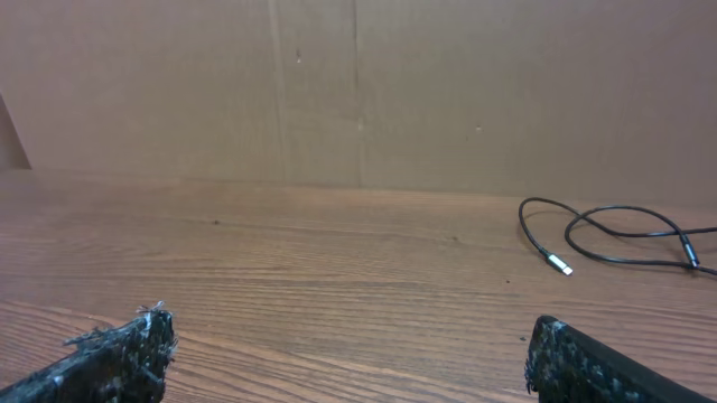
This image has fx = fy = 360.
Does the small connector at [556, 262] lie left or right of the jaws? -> I'm going with right.
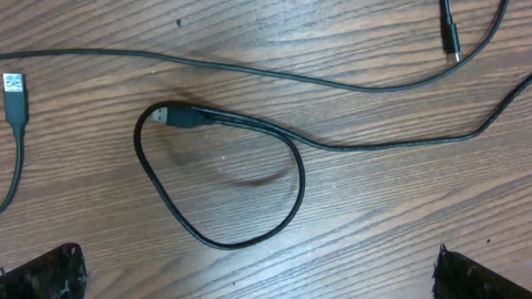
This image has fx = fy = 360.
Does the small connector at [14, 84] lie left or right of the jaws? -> I'm going with left.
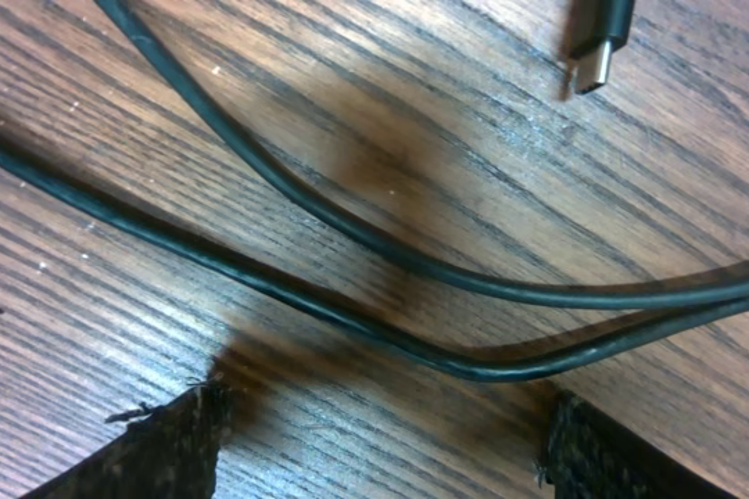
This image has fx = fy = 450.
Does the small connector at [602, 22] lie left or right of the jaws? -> I'm going with right.
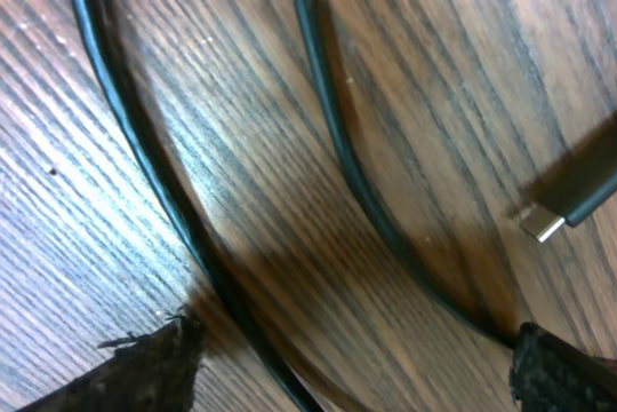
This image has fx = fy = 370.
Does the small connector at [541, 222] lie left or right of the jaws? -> I'm going with right.
